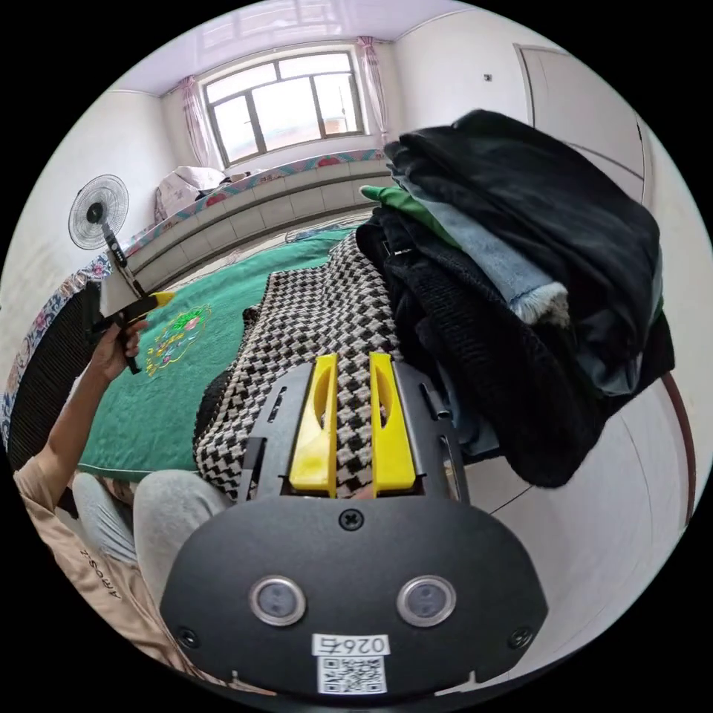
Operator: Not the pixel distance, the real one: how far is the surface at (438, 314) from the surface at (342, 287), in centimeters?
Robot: around 25.6 cm
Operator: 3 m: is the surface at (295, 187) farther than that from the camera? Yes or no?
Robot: no
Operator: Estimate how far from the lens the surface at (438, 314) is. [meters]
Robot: around 0.184 m
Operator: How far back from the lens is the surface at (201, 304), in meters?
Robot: around 0.629 m
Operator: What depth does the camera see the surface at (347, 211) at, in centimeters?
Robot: around 149.6 cm
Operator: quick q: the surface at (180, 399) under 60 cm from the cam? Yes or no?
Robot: yes
